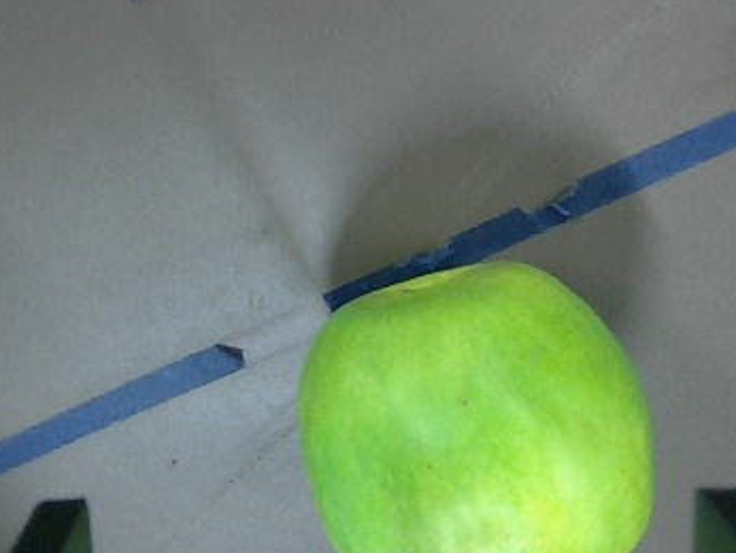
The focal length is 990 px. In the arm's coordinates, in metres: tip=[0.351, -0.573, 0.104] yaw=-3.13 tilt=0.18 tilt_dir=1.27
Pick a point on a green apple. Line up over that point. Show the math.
Green apple: pixel (475, 434)
Spot straight below the gripper: (381, 338)
Error right in the picture ≈ 0.020 m
Error up in the picture ≈ -0.015 m
Picture right, in the arm's axes = (cos(yaw), sin(yaw)) = (cos(-3.13), sin(-3.13)) = (-1.000, -0.012)
Picture up, in the arm's axes = (-sin(yaw), cos(yaw)) = (0.012, -1.000)
Move = error right * picture right + error up * picture up = 0.020 * (-1.000, -0.012) + (-0.015) * (0.012, -1.000) = (-0.020, 0.015) m
Target = tip + move = (0.351, -0.573) + (-0.020, 0.015) = (0.331, -0.558) m
Distance to move = sqrt((-0.020)^2 + 0.015^2) = 0.025 m
Lined up to begin with (within 0.02 m)? 0.025 >= 0.02, so no
